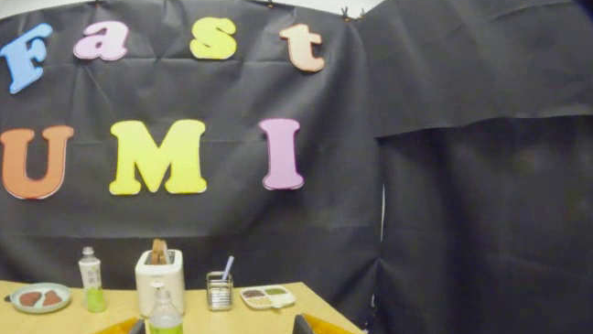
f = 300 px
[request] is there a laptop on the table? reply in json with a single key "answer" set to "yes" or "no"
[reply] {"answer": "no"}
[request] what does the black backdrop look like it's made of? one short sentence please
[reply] it looks like it's made of black fabric or plastic sheeting.
[request] If you measured straight from the spot seen at (220, 293) to the small white tray seen at (267, 296) with a ruler, what would you get, in centimetres? No need to be exact.
[reply] About 15 cm.
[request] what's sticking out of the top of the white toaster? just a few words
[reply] brown slices, like toast
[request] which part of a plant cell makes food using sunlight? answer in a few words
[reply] the chloroplasts
